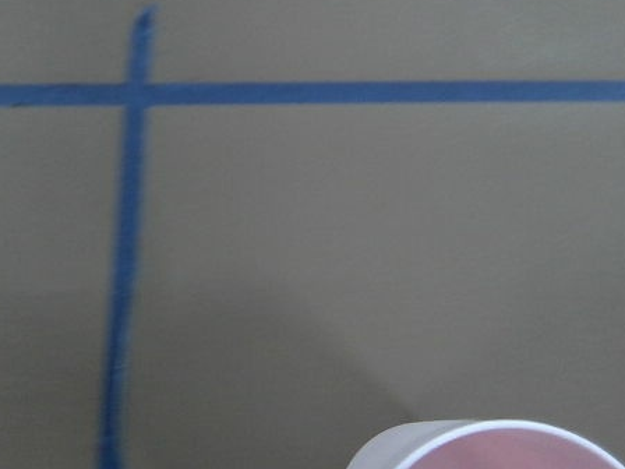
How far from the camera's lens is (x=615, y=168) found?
28.0 cm

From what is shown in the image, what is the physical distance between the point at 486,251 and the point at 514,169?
39mm

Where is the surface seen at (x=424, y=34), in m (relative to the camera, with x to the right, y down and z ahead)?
(0.050, -0.089, 0.289)

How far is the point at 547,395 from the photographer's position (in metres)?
0.256

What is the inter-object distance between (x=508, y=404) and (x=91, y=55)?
22.2 centimetres

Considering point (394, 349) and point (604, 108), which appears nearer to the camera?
point (394, 349)

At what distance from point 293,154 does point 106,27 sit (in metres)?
0.098

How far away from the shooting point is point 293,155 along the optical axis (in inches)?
10.65

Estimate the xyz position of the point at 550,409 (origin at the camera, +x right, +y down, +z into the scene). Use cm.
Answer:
(9.2, 6.8, 25.5)

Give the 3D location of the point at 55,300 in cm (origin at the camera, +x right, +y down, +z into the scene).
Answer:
(-9.9, 2.6, 24.9)

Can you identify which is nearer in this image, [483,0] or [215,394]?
[215,394]

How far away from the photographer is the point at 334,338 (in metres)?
0.254

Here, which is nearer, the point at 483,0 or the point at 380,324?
the point at 380,324

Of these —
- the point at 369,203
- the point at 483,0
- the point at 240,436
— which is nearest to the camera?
the point at 240,436

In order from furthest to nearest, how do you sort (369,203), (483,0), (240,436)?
(483,0) > (369,203) > (240,436)

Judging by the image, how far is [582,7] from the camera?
0.298 metres

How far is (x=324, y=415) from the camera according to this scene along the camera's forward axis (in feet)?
0.812

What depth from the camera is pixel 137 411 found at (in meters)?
0.242

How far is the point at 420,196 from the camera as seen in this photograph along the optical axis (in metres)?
0.271

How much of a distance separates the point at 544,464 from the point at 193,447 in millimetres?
123

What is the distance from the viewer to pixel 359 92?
0.280 meters

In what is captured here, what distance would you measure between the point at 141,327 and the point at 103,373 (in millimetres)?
22

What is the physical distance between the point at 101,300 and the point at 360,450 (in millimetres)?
114
